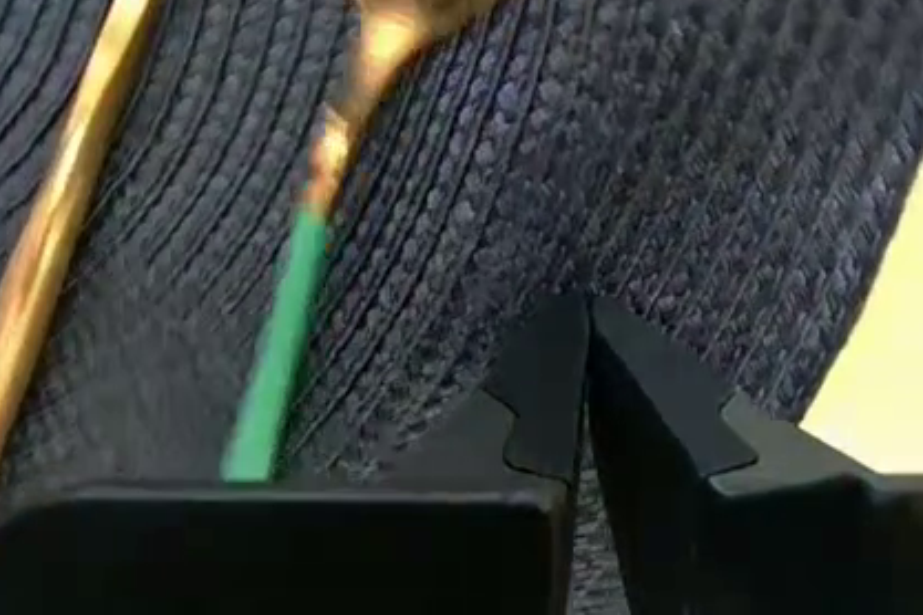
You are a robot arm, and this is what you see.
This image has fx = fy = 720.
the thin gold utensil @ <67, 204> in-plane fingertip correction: 8 cm left / 2 cm up
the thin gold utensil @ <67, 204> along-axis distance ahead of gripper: 1 cm
